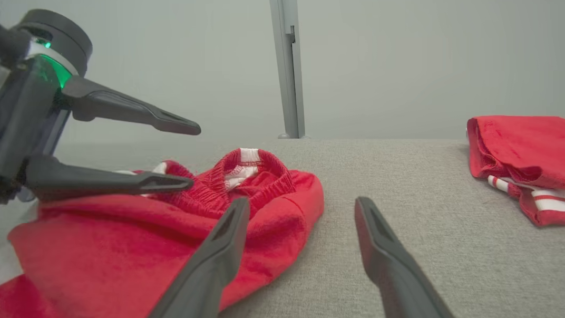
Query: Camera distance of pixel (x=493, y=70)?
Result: Roughly 549 mm from the viewpoint.
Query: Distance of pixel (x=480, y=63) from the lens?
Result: Close to 549 mm.
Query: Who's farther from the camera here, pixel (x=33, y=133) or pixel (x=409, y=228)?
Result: Pixel (x=409, y=228) is deeper.
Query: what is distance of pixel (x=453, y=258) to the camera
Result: Estimated at 167 mm.
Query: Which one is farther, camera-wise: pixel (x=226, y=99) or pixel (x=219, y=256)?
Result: Pixel (x=226, y=99) is further away.
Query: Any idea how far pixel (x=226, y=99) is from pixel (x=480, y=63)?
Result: roughly 615 mm
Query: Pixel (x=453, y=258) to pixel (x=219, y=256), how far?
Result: Best guess: 169 mm.
